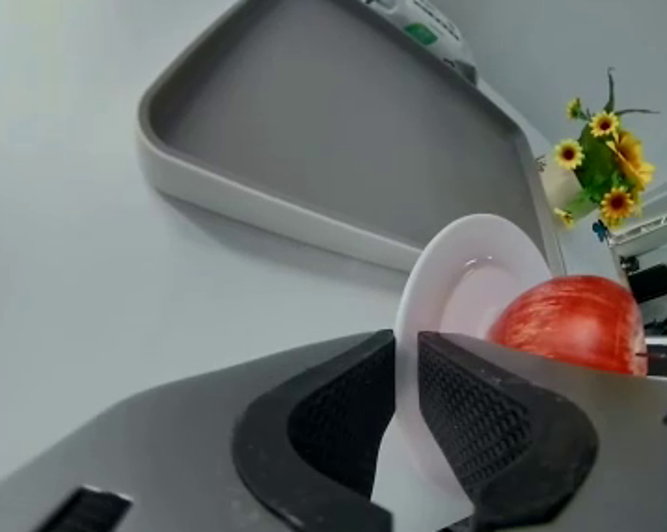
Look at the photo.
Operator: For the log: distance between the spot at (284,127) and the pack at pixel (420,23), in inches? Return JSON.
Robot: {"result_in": 9.2}
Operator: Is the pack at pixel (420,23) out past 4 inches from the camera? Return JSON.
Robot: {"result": true}
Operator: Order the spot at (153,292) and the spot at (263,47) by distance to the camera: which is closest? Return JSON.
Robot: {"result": "spot at (153,292)"}
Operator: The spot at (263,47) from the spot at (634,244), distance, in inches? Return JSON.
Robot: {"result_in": 177.0}
